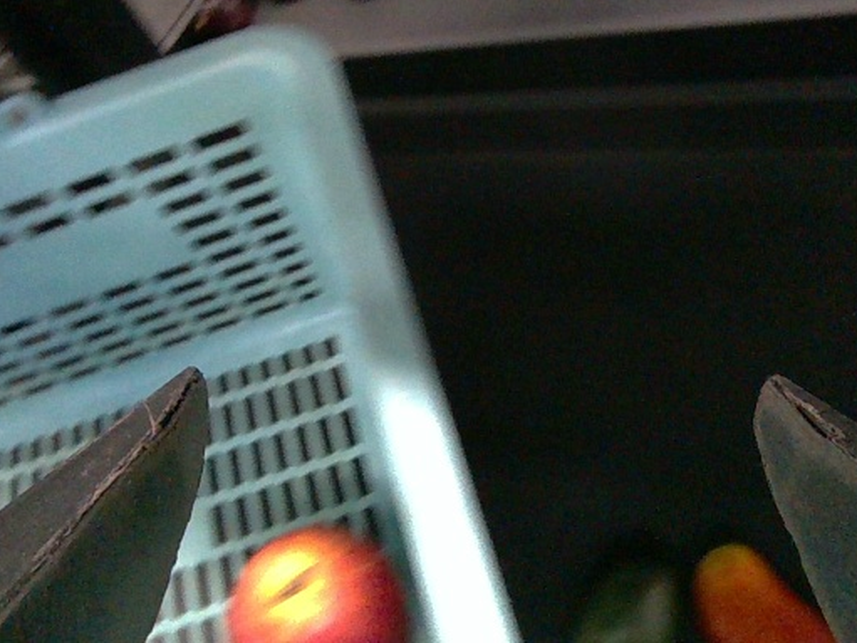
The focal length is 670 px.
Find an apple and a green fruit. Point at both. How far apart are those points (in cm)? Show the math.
Apple: pixel (316, 591), depth: about 26.4 cm
Green fruit: pixel (626, 610), depth: about 41.2 cm
Offset across the image: about 19.0 cm
Depth offset = 41.2 - 26.4 = 14.8 cm
Distance = sqrt(offset across the image^2 + depth offset^2) = sqrt(19.0^2 + 14.8^2) = 24.1 cm
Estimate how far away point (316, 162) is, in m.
0.247
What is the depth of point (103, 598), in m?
0.073
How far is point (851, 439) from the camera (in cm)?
8.2
